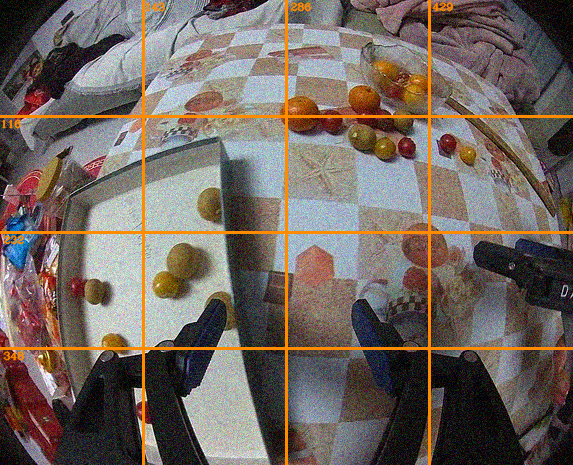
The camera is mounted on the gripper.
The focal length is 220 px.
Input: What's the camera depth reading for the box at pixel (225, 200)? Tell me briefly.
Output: I'd estimate 15.9 centimeters.
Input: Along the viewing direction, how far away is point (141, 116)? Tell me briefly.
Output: Looks like 22.7 centimeters.
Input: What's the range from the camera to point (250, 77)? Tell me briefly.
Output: Maybe 23.4 centimeters.
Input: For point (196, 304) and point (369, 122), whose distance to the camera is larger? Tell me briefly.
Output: Point (369, 122) is more distant.
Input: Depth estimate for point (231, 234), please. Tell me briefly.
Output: 17.2 centimeters.
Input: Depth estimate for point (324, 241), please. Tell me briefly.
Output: About 17.5 centimeters from the camera.
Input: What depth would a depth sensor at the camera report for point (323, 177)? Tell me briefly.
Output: Maybe 19.0 centimeters.
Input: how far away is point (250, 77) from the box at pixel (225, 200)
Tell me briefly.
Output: Just about 20.8 centimeters.
